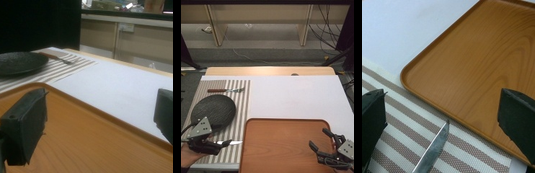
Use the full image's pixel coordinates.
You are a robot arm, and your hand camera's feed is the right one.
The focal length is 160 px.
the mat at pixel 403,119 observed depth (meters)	0.217
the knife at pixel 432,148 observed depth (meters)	0.196
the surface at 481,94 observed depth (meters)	0.249
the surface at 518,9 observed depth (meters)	0.420
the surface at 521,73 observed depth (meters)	0.283
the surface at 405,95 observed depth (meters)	0.240
